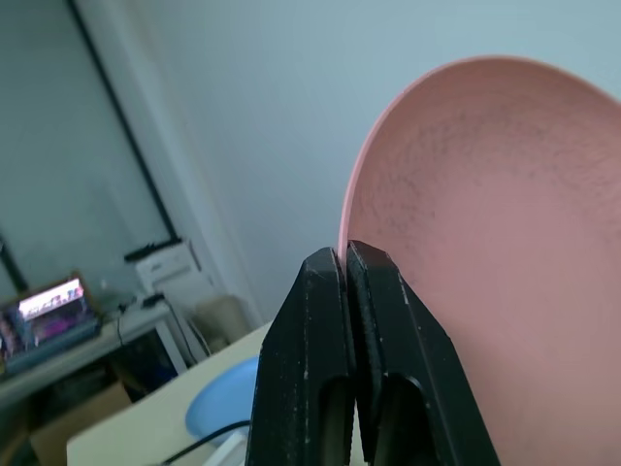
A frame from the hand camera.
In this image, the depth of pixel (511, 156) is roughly 5.9in.
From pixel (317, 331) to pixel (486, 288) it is 3.5in.
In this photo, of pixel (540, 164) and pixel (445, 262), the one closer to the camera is pixel (445, 262).
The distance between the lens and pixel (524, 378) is 4.8in.
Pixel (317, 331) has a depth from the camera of 2.5in.
